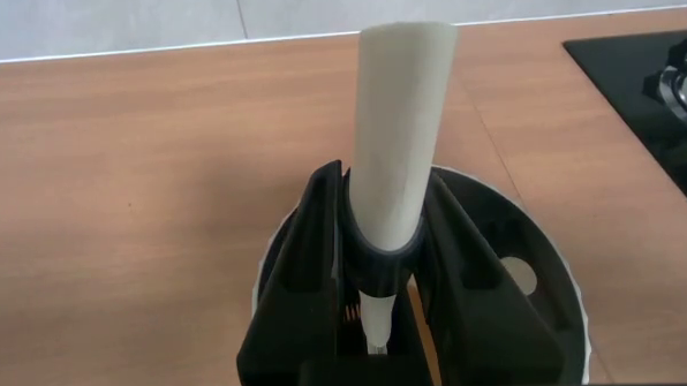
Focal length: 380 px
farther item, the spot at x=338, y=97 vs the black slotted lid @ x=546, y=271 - The spot at x=338, y=97
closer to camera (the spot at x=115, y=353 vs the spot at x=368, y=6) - The spot at x=115, y=353
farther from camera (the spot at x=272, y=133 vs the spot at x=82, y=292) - The spot at x=272, y=133
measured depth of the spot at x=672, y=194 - 45.0 cm
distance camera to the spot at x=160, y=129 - 47.9 cm
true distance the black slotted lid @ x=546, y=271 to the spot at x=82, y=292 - 39.6 cm
